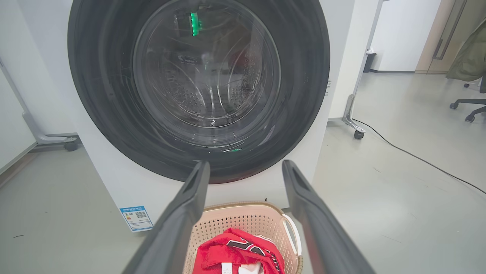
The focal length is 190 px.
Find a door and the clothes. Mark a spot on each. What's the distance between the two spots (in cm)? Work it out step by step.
Door: pixel (303, 95), depth ≈ 39.2 cm
Clothes: pixel (228, 251), depth ≈ 43.5 cm
Gap in the image plane ≈ 39.1 cm
Depth gap = 43.5 − 39.2 = 4.3 cm
Total distance = √(gap in the image plane² + depth gap²) = √(39.1² + 4.3²) = 39.3 cm
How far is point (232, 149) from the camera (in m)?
0.437
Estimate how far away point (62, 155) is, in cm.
86.8
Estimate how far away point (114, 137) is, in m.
0.367
